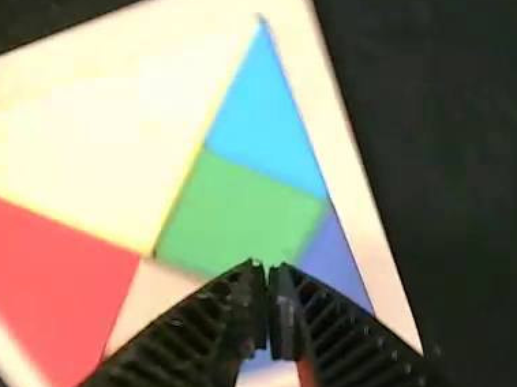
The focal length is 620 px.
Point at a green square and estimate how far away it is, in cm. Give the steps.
Pixel: (233, 214)
Endpoints: (176, 201), (297, 254)
Size in the image = sqrt((297 - 176)**2 + (254 - 201)**2) = 132 px
Real size ~ 3.6 cm
Distance from the camera = focal length * real size / size in the image = 620 * 3.6 / 132 = 16.9 cm
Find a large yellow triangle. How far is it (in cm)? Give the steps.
Pixel: (93, 154)
Endpoints: (72, 85), (131, 248)
Size in the image = sqrt((131 - 72)**2 + (248 - 85)**2) = 173 px
Real size ~ 4.6 cm
Distance from the camera = focal length * real size / size in the image = 620 * 4.6 / 173 = 16.5 cm
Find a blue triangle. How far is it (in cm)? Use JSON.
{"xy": [257, 130], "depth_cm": 15.5}
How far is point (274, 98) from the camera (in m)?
0.151
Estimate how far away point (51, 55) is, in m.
0.144
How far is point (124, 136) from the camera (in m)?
0.154
